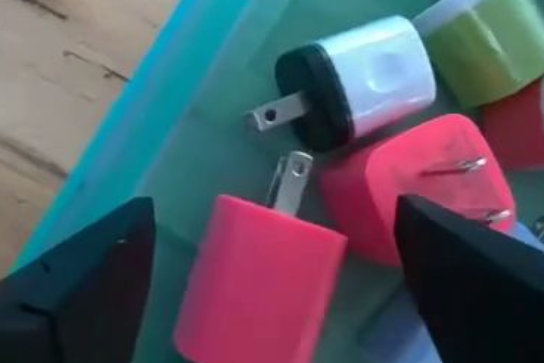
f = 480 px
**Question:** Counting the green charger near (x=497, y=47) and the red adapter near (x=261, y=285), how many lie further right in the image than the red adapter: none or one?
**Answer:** One

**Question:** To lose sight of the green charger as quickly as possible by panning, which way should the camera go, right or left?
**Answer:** Left

